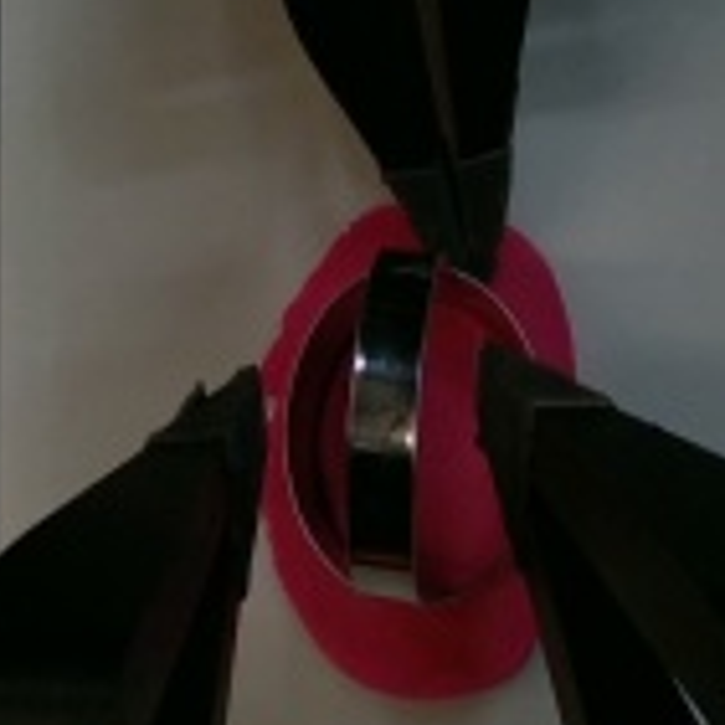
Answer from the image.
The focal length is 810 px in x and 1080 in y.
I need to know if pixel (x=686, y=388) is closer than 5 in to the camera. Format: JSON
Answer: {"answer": false}
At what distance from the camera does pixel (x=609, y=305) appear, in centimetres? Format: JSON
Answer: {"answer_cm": 20.4}
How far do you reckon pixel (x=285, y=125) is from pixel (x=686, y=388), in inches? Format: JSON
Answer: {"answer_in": 4.6}
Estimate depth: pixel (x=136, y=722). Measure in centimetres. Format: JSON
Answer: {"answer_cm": 7.5}
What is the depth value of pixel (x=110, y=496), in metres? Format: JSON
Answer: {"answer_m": 0.097}
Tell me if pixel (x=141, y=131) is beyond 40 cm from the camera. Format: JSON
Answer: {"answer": false}
